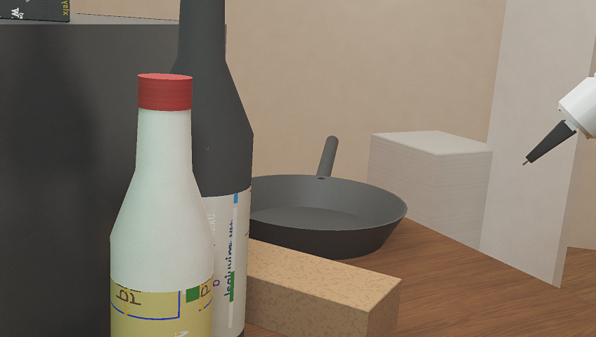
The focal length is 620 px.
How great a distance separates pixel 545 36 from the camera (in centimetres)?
179.1

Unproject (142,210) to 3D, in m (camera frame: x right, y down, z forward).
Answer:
(-0.085, 0.023, 0.338)

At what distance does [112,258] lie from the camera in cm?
35.0

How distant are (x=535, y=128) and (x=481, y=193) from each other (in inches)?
11.08

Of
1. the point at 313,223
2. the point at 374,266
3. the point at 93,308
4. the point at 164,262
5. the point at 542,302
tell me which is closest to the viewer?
the point at 164,262

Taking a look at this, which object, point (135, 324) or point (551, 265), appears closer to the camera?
point (135, 324)

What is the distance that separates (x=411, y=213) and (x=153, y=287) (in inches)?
67.13

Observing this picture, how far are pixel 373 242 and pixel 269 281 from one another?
21.7 centimetres

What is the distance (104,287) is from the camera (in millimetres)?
439

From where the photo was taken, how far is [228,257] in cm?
42.1

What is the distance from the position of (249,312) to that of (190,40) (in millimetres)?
259

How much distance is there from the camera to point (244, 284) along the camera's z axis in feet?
1.463

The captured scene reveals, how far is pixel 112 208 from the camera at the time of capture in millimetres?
440

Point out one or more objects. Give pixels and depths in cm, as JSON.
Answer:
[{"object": "pan", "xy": [322, 212], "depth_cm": 86.5}, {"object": "box", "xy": [317, 295], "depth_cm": 50.8}, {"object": "bottle", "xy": [162, 225], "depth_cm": 33.7}]

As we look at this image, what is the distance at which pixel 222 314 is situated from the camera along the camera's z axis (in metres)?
0.429

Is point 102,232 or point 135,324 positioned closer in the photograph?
point 135,324

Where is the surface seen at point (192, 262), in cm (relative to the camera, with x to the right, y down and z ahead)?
(-5.9, 5.3, 34.5)

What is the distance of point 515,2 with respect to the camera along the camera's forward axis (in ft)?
6.146
